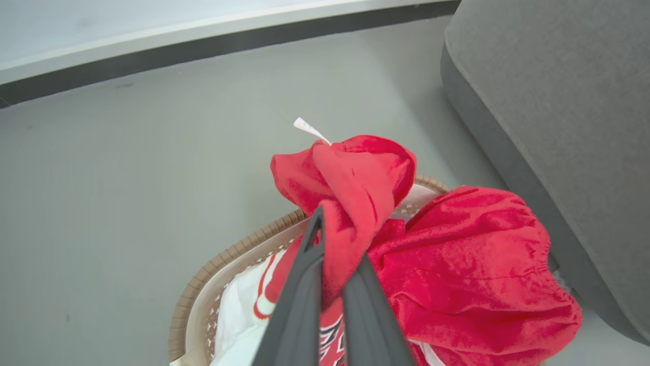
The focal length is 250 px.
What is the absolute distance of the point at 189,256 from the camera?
0.334 m

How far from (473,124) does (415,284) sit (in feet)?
1.074

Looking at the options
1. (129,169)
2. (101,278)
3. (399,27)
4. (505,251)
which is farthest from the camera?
(399,27)

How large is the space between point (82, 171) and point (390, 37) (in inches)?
24.42

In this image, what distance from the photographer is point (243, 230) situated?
1.168 feet

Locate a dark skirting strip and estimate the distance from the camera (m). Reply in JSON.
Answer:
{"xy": [203, 48], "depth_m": 0.453}

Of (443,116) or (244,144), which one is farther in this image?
(443,116)

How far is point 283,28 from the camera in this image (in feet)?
1.612

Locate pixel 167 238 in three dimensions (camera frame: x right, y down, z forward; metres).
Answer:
(-0.216, 0.060, 0.338)

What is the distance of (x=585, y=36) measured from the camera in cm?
23.1

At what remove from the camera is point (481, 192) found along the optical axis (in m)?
0.216

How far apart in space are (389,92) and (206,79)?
1.116 feet

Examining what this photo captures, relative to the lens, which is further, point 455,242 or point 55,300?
point 55,300

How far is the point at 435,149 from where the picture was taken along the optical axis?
1.467 feet

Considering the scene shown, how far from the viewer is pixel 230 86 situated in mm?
439

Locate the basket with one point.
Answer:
[229,256]

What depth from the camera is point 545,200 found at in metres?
0.333

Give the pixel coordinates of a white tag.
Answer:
(309, 128)

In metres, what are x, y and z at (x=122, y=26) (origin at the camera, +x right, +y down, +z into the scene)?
(-0.316, -0.263, 0.369)

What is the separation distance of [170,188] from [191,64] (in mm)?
244
